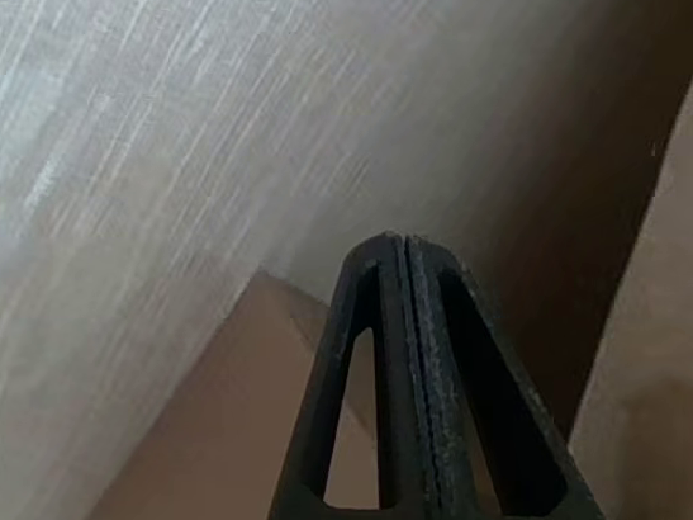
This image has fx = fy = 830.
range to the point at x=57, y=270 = 21.6 cm
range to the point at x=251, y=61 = 21.5 cm
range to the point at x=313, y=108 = 22.7 cm
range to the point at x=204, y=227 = 22.8 cm
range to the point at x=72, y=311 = 22.2 cm
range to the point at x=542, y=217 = 27.5 cm
